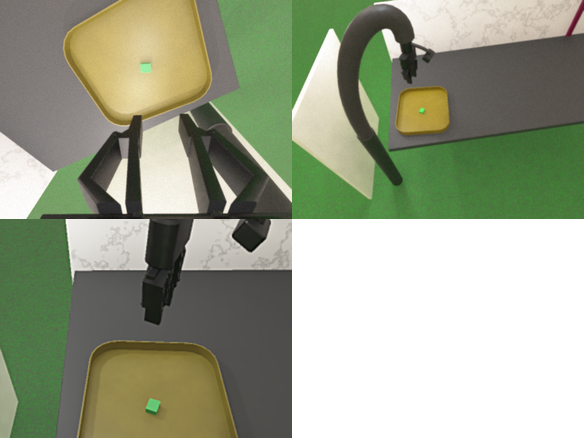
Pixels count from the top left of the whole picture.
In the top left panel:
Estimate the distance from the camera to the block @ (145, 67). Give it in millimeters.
Approximately 364 mm

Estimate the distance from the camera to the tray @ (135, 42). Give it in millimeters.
Approximately 347 mm

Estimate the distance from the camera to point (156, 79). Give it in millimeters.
Approximately 391 mm

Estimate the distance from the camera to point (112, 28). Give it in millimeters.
Approximately 333 mm

